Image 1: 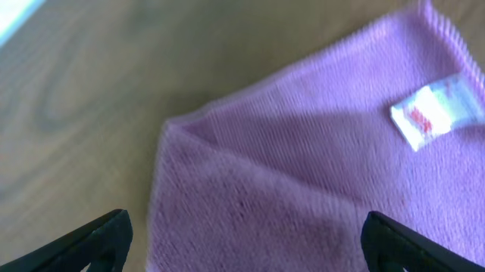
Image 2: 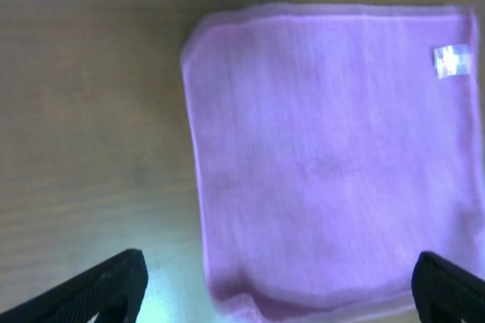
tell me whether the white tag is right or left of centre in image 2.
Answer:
Right
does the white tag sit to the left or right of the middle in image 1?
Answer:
Right
